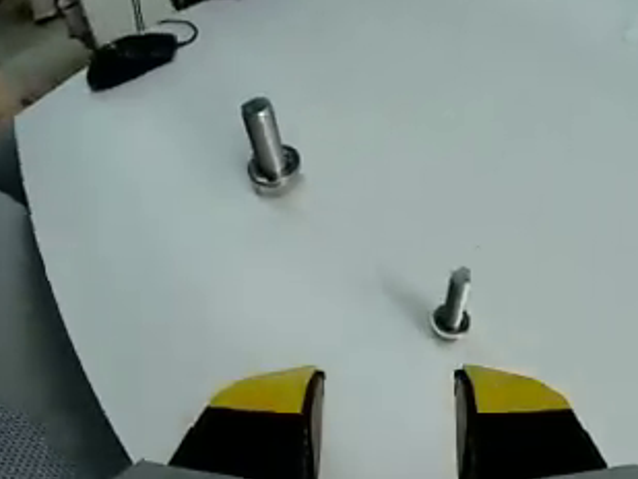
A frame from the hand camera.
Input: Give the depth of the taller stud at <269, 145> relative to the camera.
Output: 280 millimeters.
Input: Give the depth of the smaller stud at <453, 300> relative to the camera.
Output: 201 millimeters.
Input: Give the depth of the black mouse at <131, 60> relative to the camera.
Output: 426 millimeters.
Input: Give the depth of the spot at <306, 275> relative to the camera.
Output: 267 millimeters.
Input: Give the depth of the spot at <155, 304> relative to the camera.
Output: 272 millimeters.
